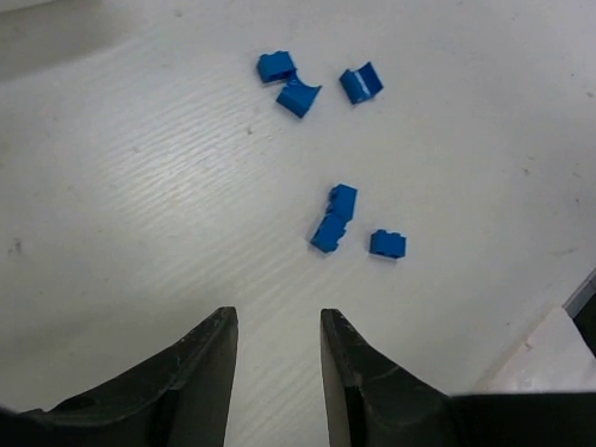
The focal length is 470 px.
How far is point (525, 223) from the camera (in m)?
0.268
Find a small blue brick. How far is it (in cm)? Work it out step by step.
Pixel: (362, 82)
Edges: (346, 91), (377, 75)
Span in the image = √((377 - 346)² + (91 - 75)²) = 35 px
Real span ≈ 1.8 cm
Depth = focal length × real span / span in the image = 470 × 1.8 / 35 = 24.2 cm
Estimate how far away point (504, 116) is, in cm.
27.7
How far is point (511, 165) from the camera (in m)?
0.272
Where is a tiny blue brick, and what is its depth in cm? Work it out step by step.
Pixel: (386, 243)
Edges: (371, 240), (404, 247)
Span in the image = √((404 - 371)² + (247 - 240)²) = 34 px
Real span ≈ 1.7 cm
Depth = focal length × real span / span in the image = 470 × 1.7 / 34 = 23.5 cm
